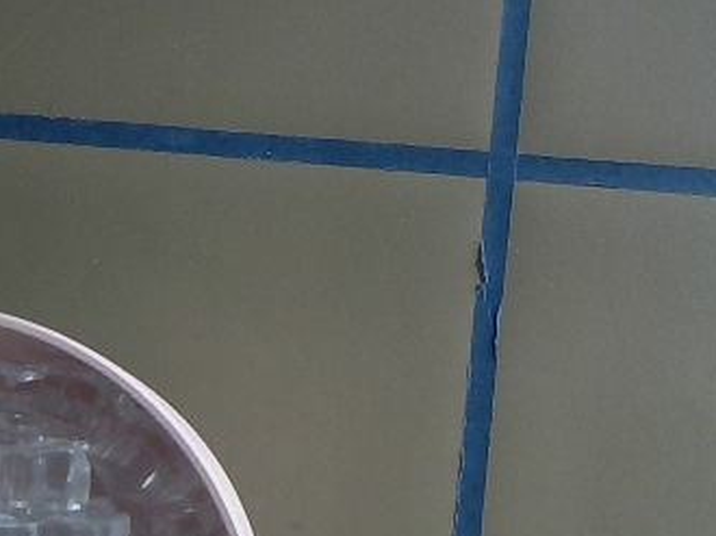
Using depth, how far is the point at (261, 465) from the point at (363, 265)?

~84 mm

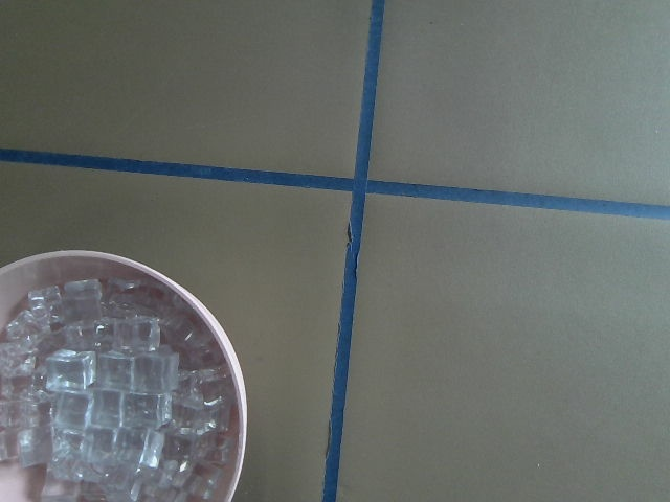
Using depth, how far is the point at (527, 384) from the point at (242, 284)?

~229 mm

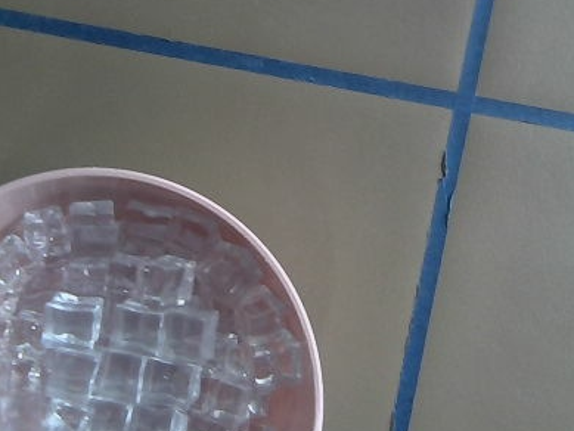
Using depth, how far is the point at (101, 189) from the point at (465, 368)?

~224 mm

